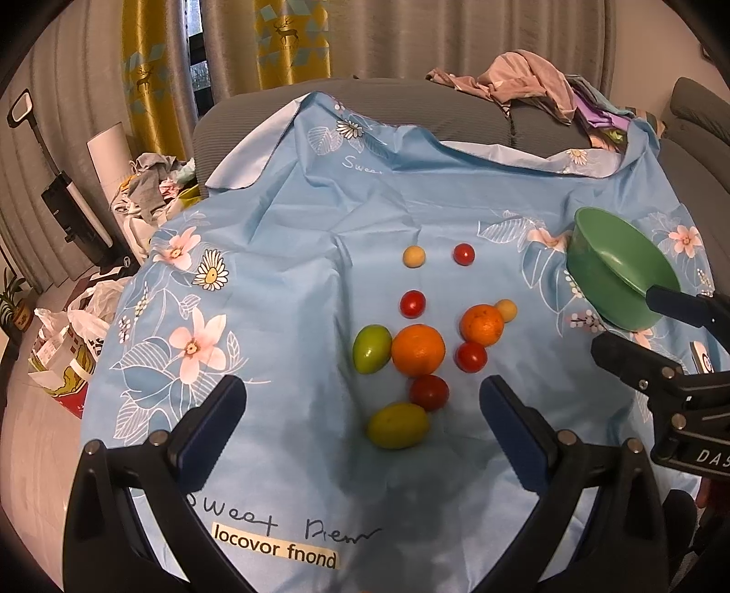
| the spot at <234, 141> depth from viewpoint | 49.8 cm |
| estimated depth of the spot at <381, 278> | 32.6 cm |
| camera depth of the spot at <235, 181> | 53.5 cm |
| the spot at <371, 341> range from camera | 23.3 cm |
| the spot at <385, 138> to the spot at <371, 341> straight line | 43.8 cm |
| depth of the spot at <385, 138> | 49.0 cm |
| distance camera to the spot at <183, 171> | 52.6 cm |
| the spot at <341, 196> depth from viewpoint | 43.7 cm |
